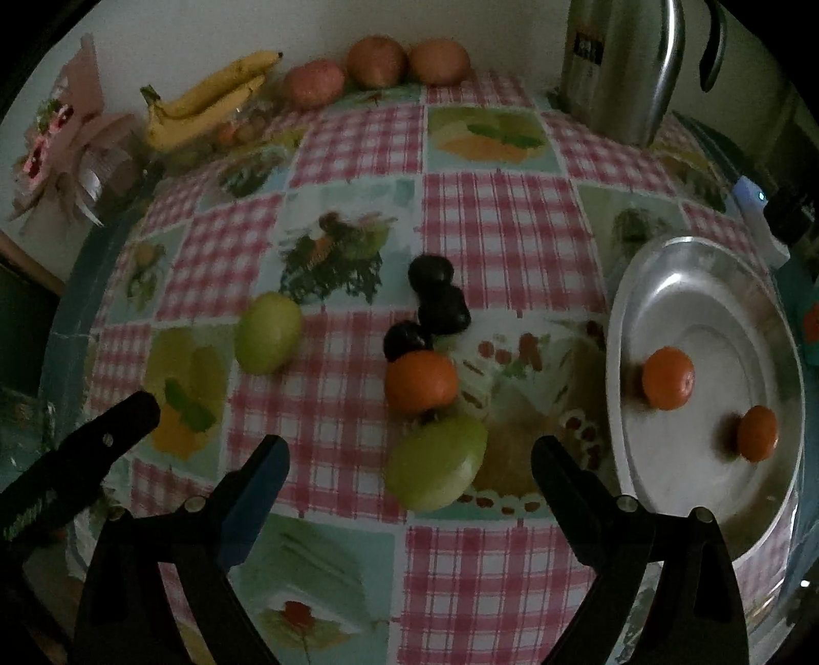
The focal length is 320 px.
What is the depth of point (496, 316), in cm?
18.1
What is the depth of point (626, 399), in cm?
15.1
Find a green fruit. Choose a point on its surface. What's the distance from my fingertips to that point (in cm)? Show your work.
Where the fingertips would meet: pixel (410, 438), depth ≈ 12.9 cm
Green fruit: pixel (438, 461), depth ≈ 13.1 cm
Ahead = object depth - fingertip depth = 13.1 - 12.9 = 0.2 cm
Right of the fingertips ≈ 1.2 cm
Down from the fingertips ≈ 1.1 cm
Total distance = sqrt(ahead^2 + right^2 + down^2) = sqrt(0.2^2 + 1.2^2 + 1.1^2) = 1.6 cm
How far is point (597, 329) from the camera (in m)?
0.170
